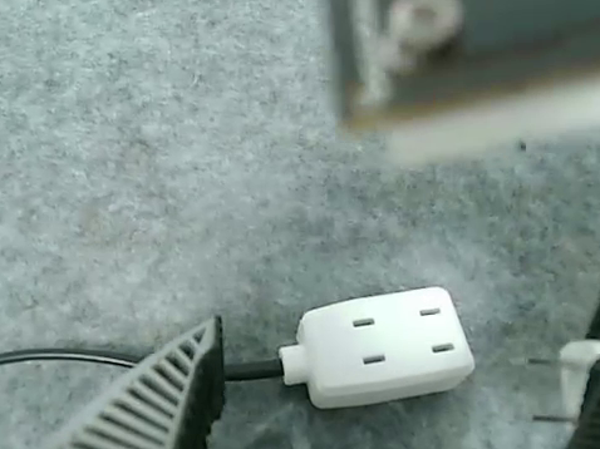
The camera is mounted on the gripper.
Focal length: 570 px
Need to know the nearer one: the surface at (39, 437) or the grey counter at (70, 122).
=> the surface at (39, 437)
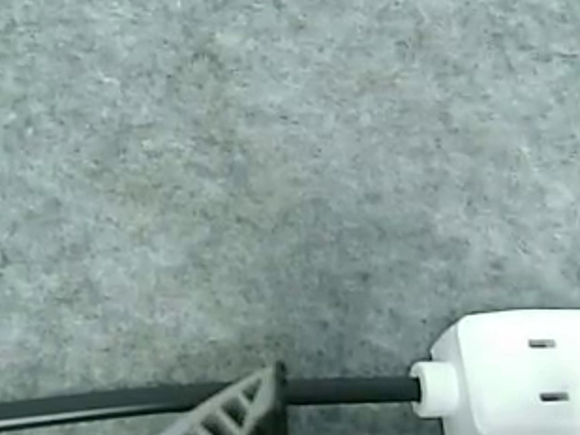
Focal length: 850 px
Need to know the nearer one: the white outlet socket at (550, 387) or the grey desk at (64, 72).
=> the white outlet socket
